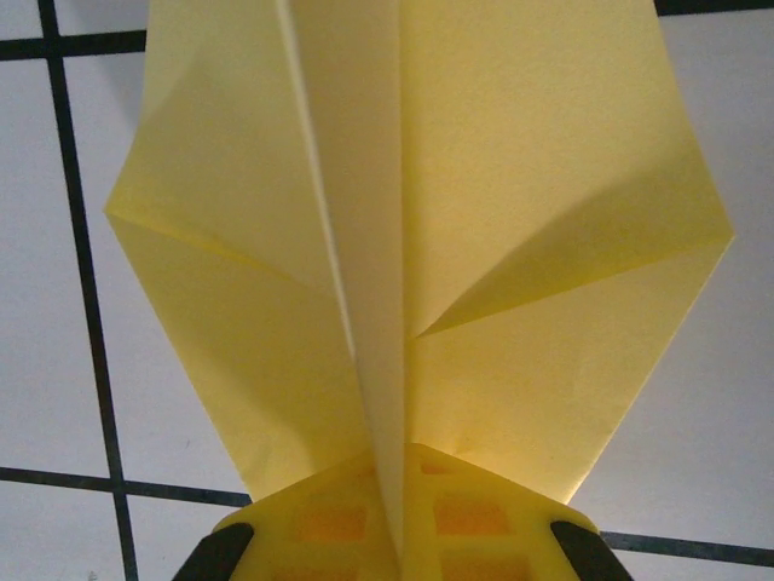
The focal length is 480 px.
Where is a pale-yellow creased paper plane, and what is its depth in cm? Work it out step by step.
Location: (428, 223)
Edges: (138, 275), (708, 275)
Apparent size = 708 − 138 = 570 px
Actual size ≈ 10.7 cm
Depth = focal length × actual size ÷ apparent size = 480 × 10.7 ÷ 570 = 9.0 cm
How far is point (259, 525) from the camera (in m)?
0.063
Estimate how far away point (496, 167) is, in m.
0.082
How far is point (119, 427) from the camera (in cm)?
11.4
